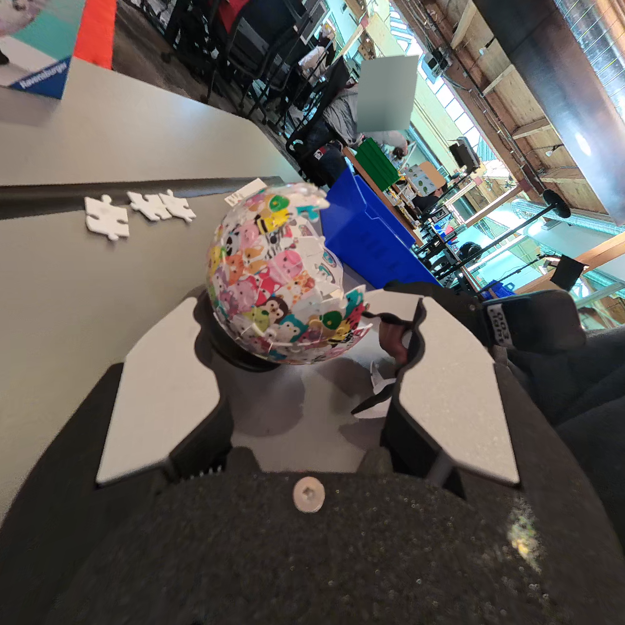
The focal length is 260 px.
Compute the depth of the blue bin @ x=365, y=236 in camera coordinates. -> Approximately 466 millimeters.
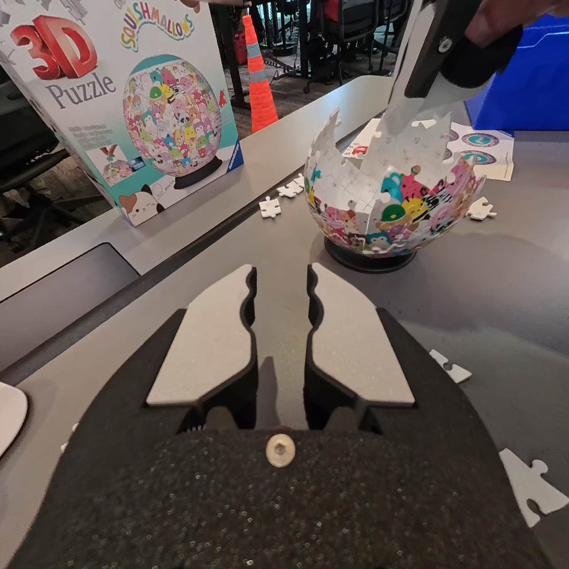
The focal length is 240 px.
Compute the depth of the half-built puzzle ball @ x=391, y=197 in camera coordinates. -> Approximately 145 millimeters.
